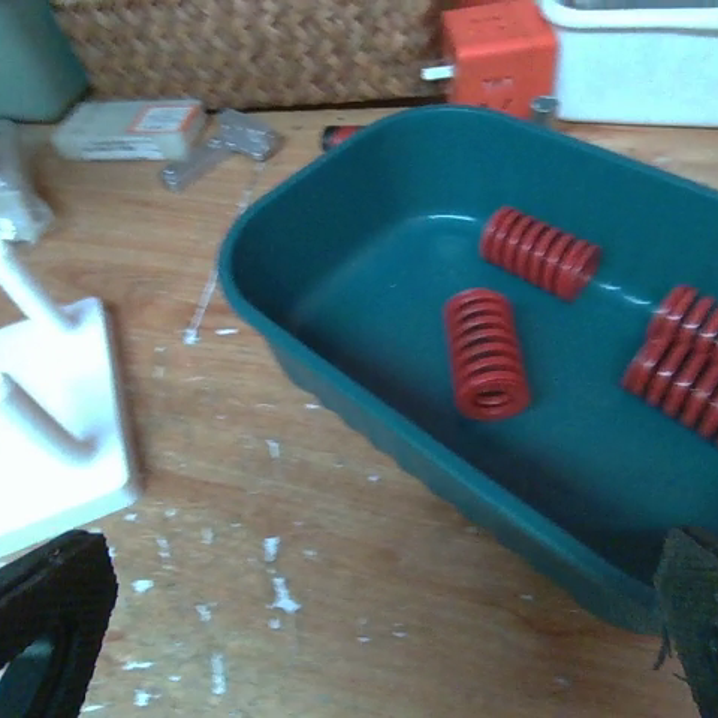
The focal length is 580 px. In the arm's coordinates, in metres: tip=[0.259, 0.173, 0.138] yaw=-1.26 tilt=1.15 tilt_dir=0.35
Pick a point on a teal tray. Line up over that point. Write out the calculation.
Teal tray: pixel (343, 265)
Going straight down, the gripper lands at: (423, 692)
Gap right in the picture ≈ -0.034 m
Gap up in the picture ≈ 0.195 m
Picture right, in the arm's axes = (cos(yaw), sin(yaw)) = (cos(-1.26), sin(-1.26)) = (0.306, -0.952)
Picture up, in the arm's axes = (-sin(yaw), cos(yaw)) = (0.952, 0.306)
Move = gap right * picture right + gap up * picture up = -0.034 * (0.306, -0.952) + 0.195 * (0.952, 0.306) = (0.175, 0.092) m
New position = tip + move = (0.259, 0.173) + (0.175, 0.092) = (0.434, 0.265) m
Distance to move = sqrt(0.175^2 + 0.092^2) = 0.198 m
Lined up already (within 0.02 m)? 0.198 >= 0.02, so no
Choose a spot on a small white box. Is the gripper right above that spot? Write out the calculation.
Small white box: pixel (136, 127)
Going straight down, the gripper lands at: (423, 692)
Gap right in the picture ≈ -0.185 m
Gap up in the picture ≈ 0.338 m
Picture right, in the arm's axes = (cos(yaw), sin(yaw)) = (cos(-1.26), sin(-1.26)) = (0.306, -0.952)
Picture up, in the arm's axes = (-sin(yaw), cos(yaw)) = (0.952, 0.306)
Move = gap right * picture right + gap up * picture up = -0.185 * (0.306, -0.952) + 0.338 * (0.952, 0.306) = (0.265, 0.280) m
New position = tip + move = (0.259, 0.173) + (0.265, 0.280) = (0.524, 0.453) m
Distance to move = sqrt(0.265^2 + 0.280^2) = 0.386 m
Lined up (within 0.02 m)? 0.386 >= 0.02, so no
